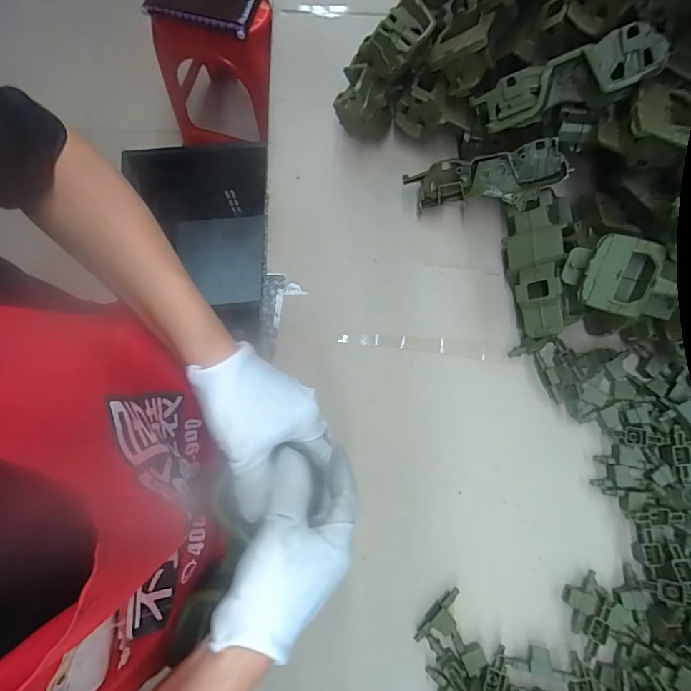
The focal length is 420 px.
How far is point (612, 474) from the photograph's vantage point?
497mm

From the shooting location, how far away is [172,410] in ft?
0.95

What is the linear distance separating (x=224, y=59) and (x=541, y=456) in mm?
1097

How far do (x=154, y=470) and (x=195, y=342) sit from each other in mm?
91

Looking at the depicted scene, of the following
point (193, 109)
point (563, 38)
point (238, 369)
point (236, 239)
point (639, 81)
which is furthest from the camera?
point (193, 109)

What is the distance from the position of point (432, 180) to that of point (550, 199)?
0.15m

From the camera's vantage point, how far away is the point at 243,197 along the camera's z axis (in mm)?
1238

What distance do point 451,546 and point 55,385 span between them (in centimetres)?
45.3

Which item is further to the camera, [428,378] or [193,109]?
[193,109]

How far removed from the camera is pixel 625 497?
1.606ft

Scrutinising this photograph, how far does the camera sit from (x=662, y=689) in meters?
0.42

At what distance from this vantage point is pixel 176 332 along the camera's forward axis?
27.9cm

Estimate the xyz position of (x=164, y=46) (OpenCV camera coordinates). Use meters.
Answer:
(-0.442, -0.728, 1.029)

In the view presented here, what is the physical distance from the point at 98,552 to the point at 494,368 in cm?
48.7

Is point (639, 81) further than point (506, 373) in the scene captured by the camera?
No

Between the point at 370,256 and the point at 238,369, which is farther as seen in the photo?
the point at 370,256

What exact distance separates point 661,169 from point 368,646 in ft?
1.98

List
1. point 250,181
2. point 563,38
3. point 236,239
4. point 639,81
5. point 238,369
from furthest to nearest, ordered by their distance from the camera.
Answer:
point 236,239 → point 250,181 → point 563,38 → point 639,81 → point 238,369

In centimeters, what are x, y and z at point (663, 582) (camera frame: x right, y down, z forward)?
(34.4, 25.6, 45.6)

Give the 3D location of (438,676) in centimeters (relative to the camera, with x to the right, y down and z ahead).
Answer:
(9.9, 35.5, 45.2)

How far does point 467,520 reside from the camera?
50.0 cm

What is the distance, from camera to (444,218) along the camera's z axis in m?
0.58

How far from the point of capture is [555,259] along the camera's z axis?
0.50 m
